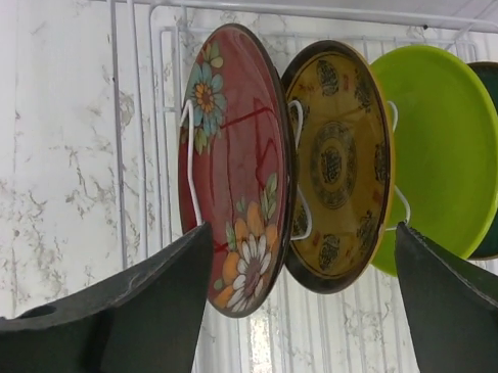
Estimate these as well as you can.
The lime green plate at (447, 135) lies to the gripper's right.
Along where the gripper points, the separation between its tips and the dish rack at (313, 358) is 1.4 cm.
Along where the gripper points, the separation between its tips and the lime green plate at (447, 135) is 9.0 cm.
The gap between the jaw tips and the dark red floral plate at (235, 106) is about 9.2 cm.
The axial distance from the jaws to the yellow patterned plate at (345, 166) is 7.7 cm.
